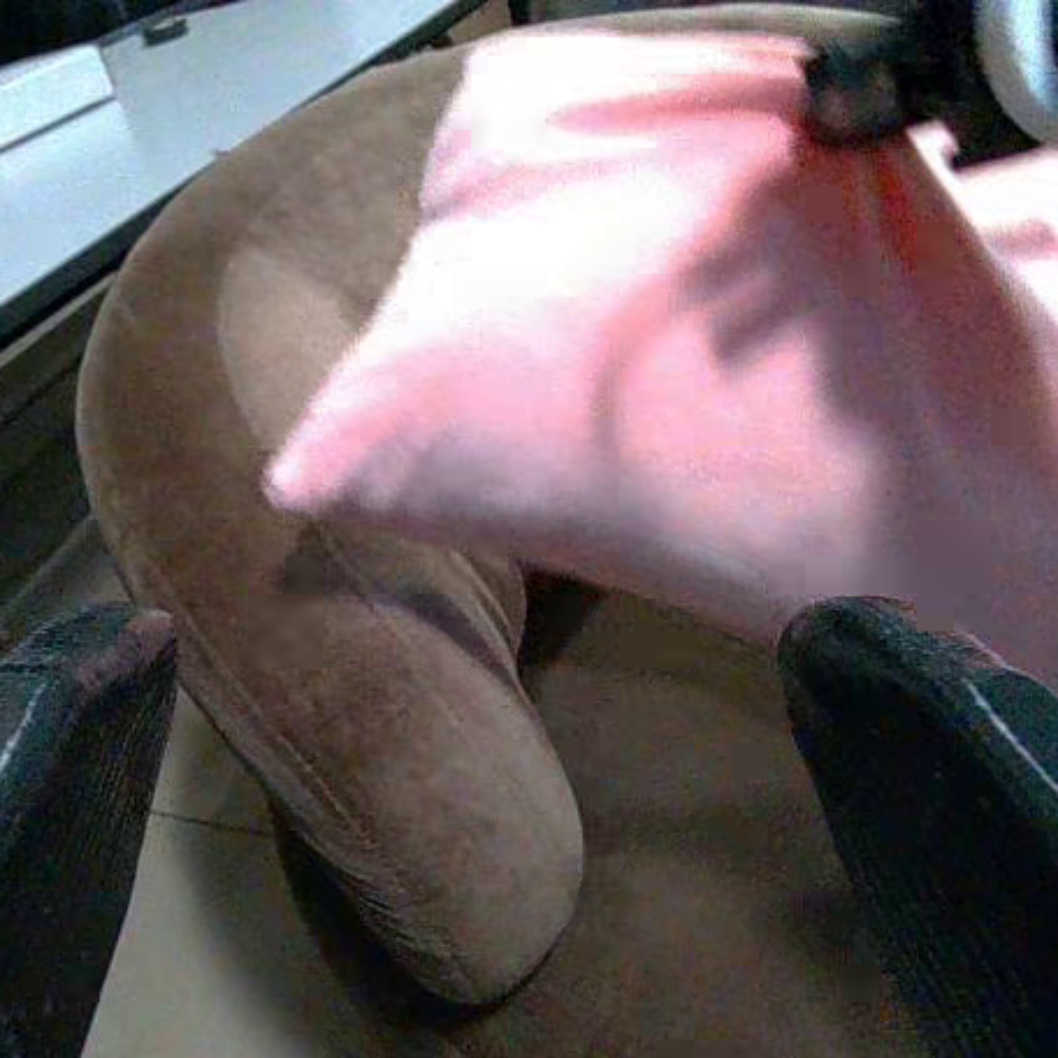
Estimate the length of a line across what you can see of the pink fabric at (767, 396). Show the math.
Actual size ≈ 16.7 cm
Endpoints: (703, 615), (841, 150)
Size in the image = √((841 - 703)² + (615 - 150)²) = 485 px
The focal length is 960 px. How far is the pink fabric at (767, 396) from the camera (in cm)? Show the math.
Distance from the camera = focal length × actual size / size in the image = 960 × 16.7 / 485 = 33.1 cm
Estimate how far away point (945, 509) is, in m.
0.31
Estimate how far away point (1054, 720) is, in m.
0.07
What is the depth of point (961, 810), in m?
0.07
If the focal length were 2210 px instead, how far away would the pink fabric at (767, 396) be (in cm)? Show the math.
Distance from the camera = focal length × actual size / size in the image = 2210 × 16.7 / 485 = 76.1 cm
